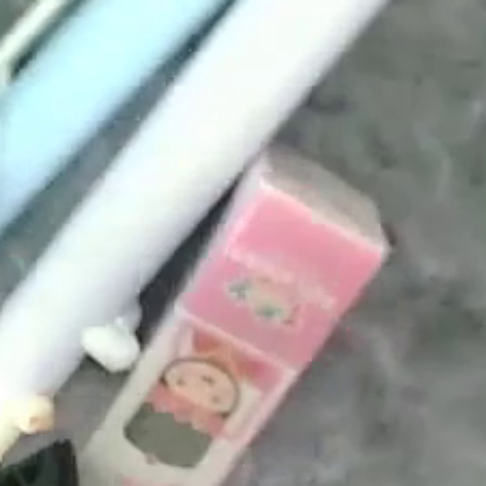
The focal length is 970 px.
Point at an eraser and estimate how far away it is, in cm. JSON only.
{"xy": [239, 358], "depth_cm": 12.0}
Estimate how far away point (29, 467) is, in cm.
12.9
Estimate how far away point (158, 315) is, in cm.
12.7
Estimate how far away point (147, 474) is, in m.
0.131
